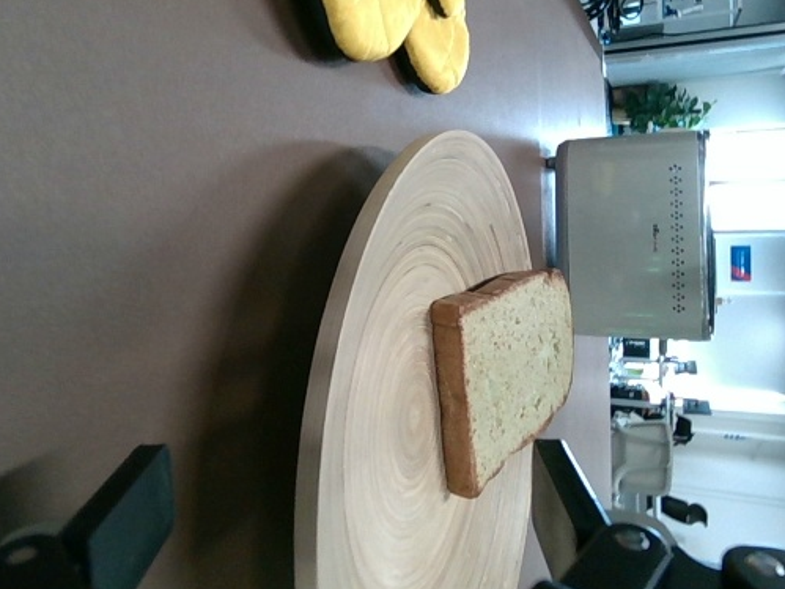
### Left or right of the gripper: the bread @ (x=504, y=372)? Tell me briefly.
Right.

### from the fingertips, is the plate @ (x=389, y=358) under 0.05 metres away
No

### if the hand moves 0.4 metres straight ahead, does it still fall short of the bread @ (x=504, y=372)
No

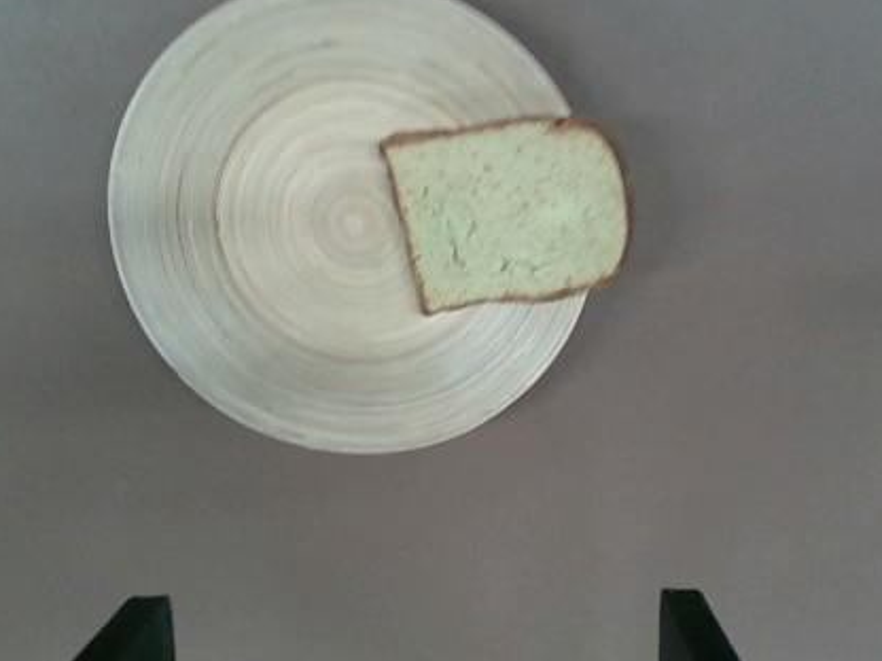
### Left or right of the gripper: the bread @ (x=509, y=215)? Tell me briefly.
Right.

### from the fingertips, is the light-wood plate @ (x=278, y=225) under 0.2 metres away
No

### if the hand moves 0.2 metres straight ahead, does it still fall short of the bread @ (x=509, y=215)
Yes

